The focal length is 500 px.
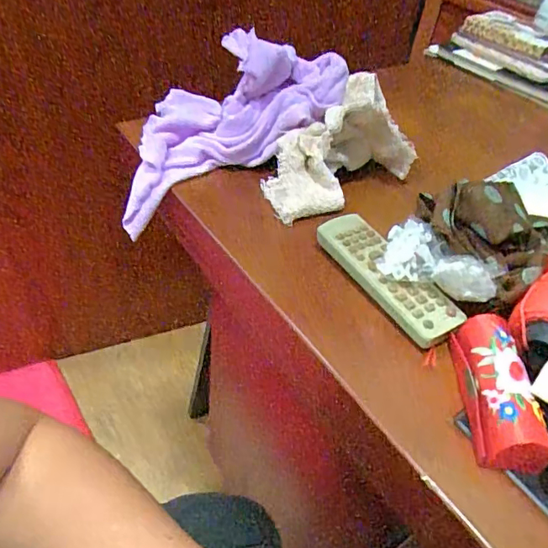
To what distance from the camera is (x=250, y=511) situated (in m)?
0.523

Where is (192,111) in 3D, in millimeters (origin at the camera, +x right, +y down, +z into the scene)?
(-79, -158, 488)

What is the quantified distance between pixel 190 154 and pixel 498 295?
279mm

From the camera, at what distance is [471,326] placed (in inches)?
12.36

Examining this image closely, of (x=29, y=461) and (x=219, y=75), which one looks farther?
(x=219, y=75)

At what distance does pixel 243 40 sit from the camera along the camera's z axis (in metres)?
0.416

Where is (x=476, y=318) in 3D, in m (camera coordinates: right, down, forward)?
(0.126, 0.028, 0.315)

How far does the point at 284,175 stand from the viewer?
0.412m

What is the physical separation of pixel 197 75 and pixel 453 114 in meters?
0.410

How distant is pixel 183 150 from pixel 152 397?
0.868 meters

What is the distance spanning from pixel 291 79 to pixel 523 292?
10.71 inches

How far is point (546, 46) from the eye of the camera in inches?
25.81

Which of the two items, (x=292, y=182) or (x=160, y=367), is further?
(x=160, y=367)

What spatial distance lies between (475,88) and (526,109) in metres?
0.099

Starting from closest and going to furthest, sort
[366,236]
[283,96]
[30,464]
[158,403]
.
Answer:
1. [30,464]
2. [366,236]
3. [283,96]
4. [158,403]

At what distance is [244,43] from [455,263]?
9.80 inches

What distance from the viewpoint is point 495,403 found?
0.896 ft

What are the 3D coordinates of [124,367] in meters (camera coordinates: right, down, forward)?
(-0.363, 0.228, 1.225)

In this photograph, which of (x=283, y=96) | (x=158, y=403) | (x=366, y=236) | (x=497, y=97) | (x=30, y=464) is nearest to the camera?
(x=30, y=464)

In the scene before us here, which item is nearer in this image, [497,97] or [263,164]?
[263,164]

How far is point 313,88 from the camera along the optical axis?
441 mm

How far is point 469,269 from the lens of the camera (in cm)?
31.8

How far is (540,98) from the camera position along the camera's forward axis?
62.4 centimetres
